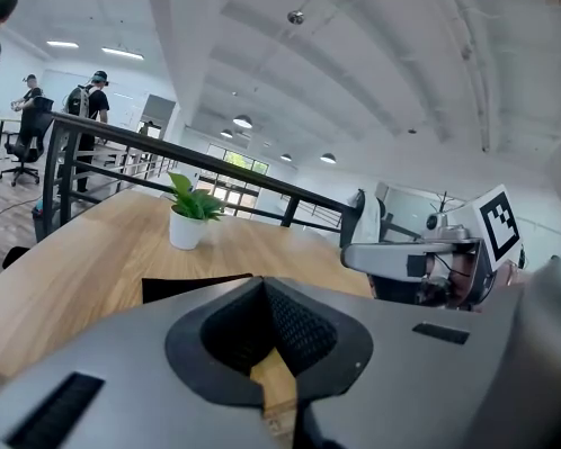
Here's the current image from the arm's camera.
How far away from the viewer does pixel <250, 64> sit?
It's roughly 292.9 cm from the lens.
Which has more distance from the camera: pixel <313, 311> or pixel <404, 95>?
pixel <404, 95>
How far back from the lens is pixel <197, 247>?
45.4 cm from the camera.
